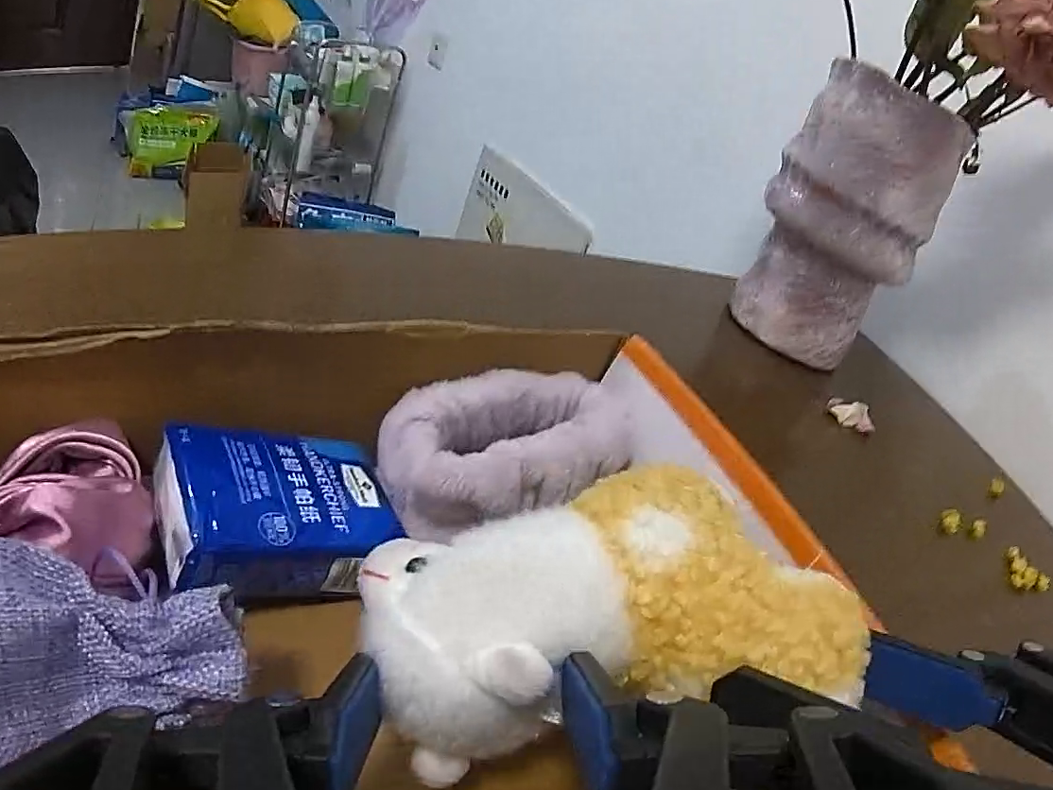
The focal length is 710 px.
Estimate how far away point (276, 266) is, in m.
0.380
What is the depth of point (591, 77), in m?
1.013
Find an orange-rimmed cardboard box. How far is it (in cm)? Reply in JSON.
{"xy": [272, 378], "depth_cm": 22.0}
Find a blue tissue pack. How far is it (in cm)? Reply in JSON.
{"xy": [267, 515], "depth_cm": 19.7}
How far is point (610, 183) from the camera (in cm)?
101.2
